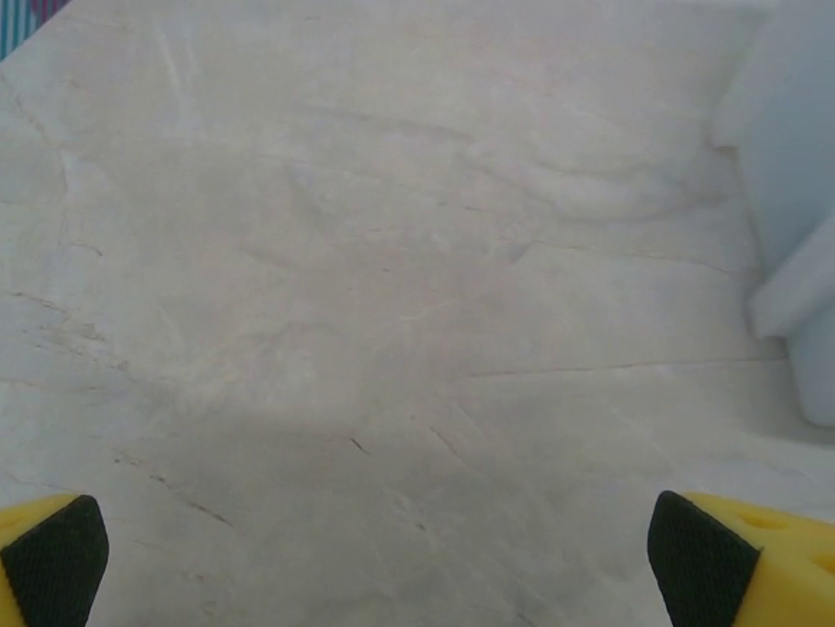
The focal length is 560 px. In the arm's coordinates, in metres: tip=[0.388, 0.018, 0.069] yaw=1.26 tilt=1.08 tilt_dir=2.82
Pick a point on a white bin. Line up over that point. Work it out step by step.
White bin: at (795, 157)
Spot straight below the gripper: (374, 585)
Gap right in the image: about 0.132 m
Gap up in the image: about 0.114 m
Image right, in the arm's axes = (cos(yaw), sin(yaw)) = (cos(1.26), sin(1.26)) = (0.306, 0.952)
Image up, in the arm's axes = (-sin(yaw), cos(yaw)) = (-0.952, 0.306)
Move = gap right * image right + gap up * image up = 0.132 * (0.306, 0.952) + 0.114 * (-0.952, 0.306) = (-0.068, 0.161) m
Target = tip + move = (0.388, 0.018) + (-0.068, 0.161) = (0.320, 0.179) m
Length of the move = sqrt((-0.068)^2 + 0.161^2) = 0.175 m
Lined up to begin with (within 0.02 m)? 0.175 >= 0.02, so no
